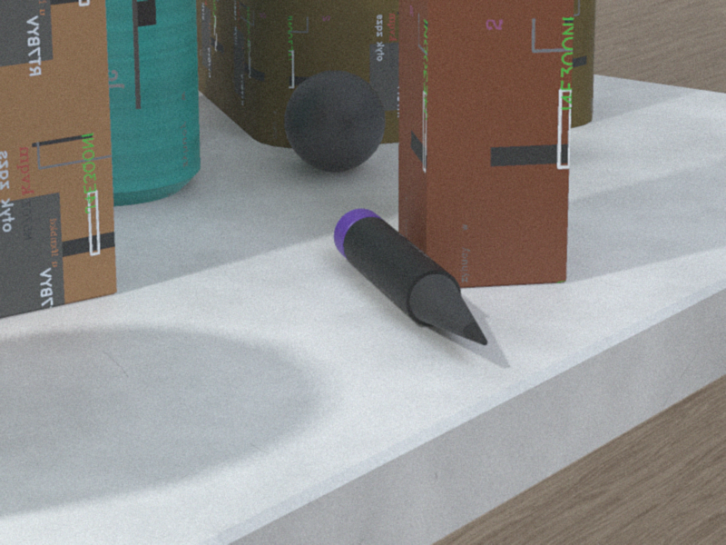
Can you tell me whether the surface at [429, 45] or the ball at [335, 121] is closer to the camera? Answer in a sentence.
Of the surface at [429, 45] and the ball at [335, 121], the camera is closer to the surface at [429, 45].
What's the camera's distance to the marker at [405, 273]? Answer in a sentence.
Looking through the camera, the marker at [405, 273] is about 54.9 cm away.
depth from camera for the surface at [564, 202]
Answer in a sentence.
The surface at [564, 202] sits 57.6 cm from the camera.
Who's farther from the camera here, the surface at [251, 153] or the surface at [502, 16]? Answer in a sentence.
Comparing how far the surface at [251, 153] and the surface at [502, 16] are from the camera, the farther is the surface at [251, 153].
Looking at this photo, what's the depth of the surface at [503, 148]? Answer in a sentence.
The depth at the surface at [503, 148] is 56.8 cm.
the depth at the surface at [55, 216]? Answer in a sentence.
In this image, the depth of the surface at [55, 216] is roughly 55.8 cm.
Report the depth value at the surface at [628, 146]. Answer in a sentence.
As far as I can tell, the surface at [628, 146] is 73.2 cm from the camera.
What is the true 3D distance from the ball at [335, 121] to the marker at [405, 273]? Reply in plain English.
Straight-line distance, the ball at [335, 121] to the marker at [405, 273]: 14.2 cm.
